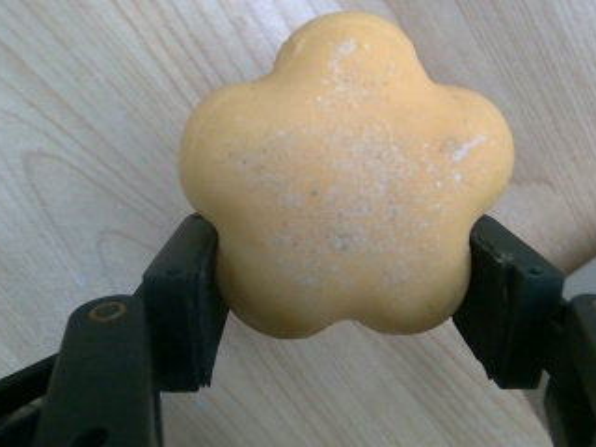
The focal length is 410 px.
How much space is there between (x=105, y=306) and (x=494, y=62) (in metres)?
0.131

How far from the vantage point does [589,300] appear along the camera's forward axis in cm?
6.5

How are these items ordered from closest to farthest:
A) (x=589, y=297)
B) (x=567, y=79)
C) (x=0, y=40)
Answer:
(x=589, y=297) < (x=0, y=40) < (x=567, y=79)

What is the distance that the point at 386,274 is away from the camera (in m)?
0.071

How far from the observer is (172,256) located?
0.071 m

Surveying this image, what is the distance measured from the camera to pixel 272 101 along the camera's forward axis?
67 mm

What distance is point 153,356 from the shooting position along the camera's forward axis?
0.062 metres

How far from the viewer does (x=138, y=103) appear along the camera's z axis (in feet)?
0.390

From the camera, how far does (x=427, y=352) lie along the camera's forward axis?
14.6 cm

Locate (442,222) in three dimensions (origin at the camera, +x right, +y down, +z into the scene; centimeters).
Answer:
(2.6, 0.0, 7.1)

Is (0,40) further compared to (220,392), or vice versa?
(220,392)

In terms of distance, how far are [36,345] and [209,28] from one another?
111 mm

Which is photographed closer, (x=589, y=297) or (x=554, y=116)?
(x=589, y=297)

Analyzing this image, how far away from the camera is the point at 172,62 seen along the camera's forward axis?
0.118 metres

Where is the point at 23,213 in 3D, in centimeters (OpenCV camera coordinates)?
(-8.1, -0.3, 12.1)

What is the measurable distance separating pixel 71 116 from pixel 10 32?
26 millimetres

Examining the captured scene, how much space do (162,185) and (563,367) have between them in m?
0.109

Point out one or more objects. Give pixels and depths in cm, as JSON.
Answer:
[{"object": "yellow flower-shaped soap", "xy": [347, 177], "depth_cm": 6.8}]
